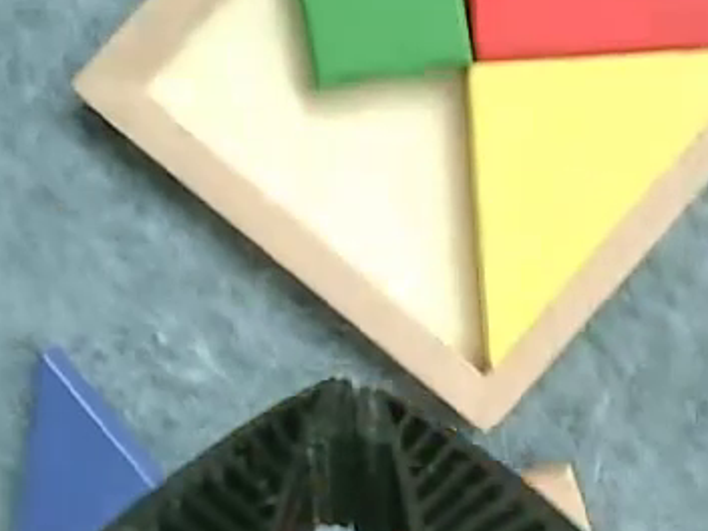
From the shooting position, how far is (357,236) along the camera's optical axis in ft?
0.67

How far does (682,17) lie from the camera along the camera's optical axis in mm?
195

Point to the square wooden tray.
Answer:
(294,167)

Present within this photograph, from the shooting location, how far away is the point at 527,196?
19.8cm

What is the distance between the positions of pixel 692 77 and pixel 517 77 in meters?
0.04

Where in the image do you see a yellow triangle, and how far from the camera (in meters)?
[586, 155], 0.198 meters

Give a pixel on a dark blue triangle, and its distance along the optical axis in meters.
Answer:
[71,459], 0.201 meters

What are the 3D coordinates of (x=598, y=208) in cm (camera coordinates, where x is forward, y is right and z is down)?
(19.8, 5.4, -1.3)

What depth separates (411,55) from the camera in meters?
0.20

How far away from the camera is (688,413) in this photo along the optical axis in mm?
209

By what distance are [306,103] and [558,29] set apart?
0.06 metres

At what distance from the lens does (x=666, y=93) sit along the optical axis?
7.74 inches

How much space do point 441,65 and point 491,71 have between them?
0.01 metres

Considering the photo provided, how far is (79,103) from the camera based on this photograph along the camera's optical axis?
207 millimetres

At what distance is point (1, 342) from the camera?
0.21 meters

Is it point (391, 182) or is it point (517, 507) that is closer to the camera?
point (517, 507)

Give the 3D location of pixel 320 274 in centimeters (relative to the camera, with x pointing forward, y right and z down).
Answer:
(20.0, -0.7, 0.2)

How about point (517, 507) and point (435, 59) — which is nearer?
point (517, 507)

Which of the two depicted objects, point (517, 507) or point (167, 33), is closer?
point (517, 507)

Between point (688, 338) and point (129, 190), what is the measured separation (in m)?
0.13
